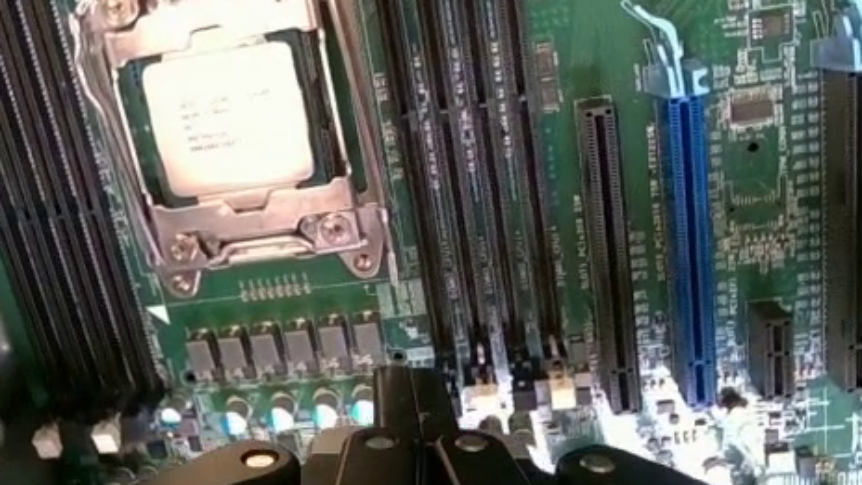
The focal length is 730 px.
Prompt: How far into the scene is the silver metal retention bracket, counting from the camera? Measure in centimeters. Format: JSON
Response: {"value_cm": 19}

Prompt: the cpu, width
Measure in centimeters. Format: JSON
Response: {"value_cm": 4}

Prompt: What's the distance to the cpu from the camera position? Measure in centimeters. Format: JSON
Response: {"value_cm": 20}

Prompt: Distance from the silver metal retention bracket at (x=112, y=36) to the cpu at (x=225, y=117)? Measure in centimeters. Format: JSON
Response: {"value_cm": 4}

